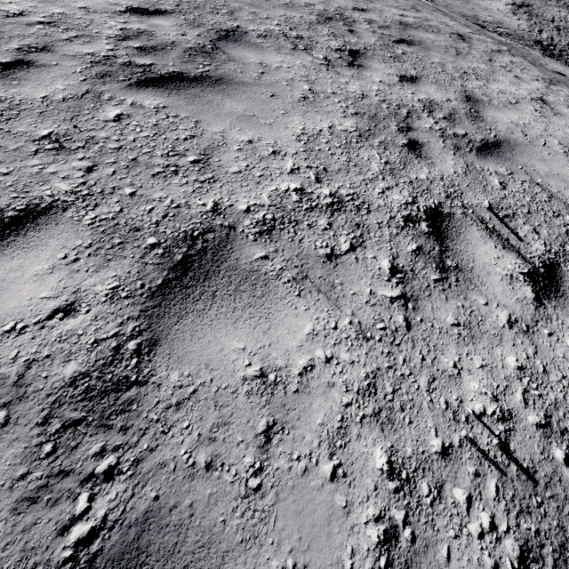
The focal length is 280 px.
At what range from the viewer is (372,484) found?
4.45 feet

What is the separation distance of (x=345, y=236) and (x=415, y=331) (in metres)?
0.88

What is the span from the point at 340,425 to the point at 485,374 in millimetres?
1080

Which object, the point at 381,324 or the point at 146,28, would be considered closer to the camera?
the point at 381,324

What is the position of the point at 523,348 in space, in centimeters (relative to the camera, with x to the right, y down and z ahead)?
(169, 46, 202)

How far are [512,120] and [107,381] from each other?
6.49 meters

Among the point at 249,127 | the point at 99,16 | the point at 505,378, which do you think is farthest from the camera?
the point at 99,16

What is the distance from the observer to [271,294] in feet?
6.00

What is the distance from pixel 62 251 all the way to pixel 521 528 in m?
2.85

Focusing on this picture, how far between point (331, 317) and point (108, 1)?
17.3ft

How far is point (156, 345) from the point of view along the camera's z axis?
1501mm

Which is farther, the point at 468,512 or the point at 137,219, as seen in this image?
the point at 137,219

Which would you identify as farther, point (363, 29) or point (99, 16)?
point (363, 29)

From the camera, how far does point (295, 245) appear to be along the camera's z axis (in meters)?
2.11

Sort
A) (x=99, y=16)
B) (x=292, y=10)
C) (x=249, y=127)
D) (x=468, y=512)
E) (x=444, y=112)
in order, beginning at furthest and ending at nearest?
(x=292, y=10)
(x=444, y=112)
(x=99, y=16)
(x=249, y=127)
(x=468, y=512)

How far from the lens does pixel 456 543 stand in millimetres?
1295

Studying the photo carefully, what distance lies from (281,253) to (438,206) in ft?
5.94

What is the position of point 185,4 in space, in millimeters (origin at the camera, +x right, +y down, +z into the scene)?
(-1553, -4380, 4457)

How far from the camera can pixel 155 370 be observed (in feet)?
4.70

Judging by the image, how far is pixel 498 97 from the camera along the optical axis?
17.4 feet

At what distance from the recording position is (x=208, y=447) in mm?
1300

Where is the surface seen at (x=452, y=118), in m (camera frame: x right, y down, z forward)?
(2.47, -2.45, 4.20)

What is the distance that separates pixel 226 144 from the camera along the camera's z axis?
8.65 ft
